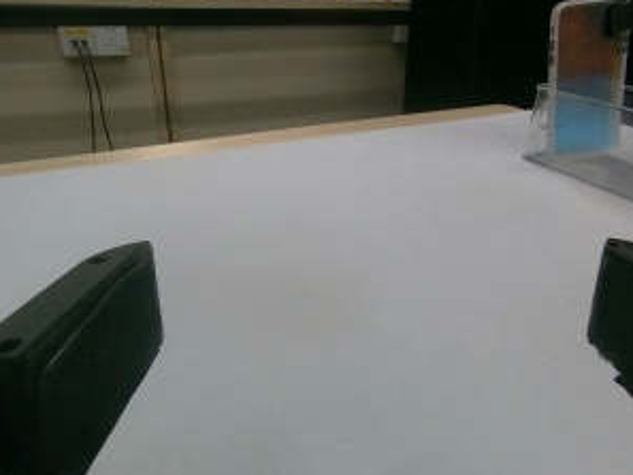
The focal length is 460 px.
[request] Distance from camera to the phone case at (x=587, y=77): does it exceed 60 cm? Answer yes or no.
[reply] no
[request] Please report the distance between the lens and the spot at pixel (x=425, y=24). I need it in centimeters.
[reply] approximately 136.1 cm
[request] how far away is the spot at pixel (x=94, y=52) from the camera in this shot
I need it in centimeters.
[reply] approximately 127.1 cm
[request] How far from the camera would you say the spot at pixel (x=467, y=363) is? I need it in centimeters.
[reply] approximately 21.8 cm
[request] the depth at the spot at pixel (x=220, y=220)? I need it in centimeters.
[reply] approximately 32.4 cm
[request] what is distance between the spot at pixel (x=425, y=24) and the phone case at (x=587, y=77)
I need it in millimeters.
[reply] approximately 1056 mm
